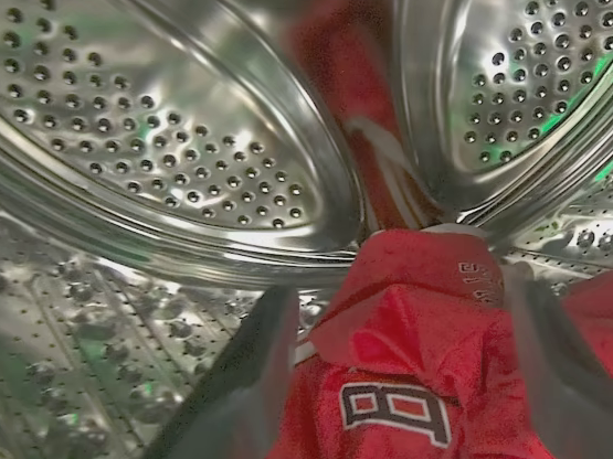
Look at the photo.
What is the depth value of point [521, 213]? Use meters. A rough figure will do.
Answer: The camera is 0.42 meters from point [521, 213].
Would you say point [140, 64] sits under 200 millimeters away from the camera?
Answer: no
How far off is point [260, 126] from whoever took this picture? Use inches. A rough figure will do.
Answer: The depth is 17 inches.
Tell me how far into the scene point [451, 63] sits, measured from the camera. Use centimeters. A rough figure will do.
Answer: Somewhere near 39 centimeters.
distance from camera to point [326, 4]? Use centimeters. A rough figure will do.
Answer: 37 centimeters from the camera.
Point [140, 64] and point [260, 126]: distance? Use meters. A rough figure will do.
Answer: Looks like 0.09 meters.
